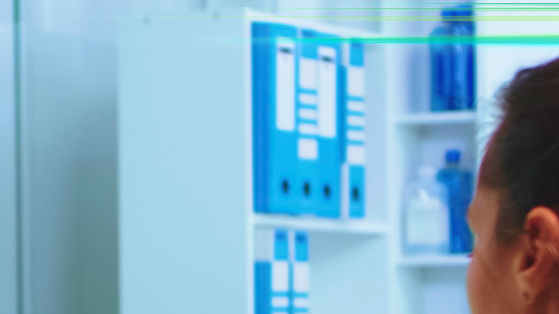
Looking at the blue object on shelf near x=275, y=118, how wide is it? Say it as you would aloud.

Eight centimetres.

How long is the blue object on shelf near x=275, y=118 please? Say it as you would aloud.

Thirty-one centimetres.

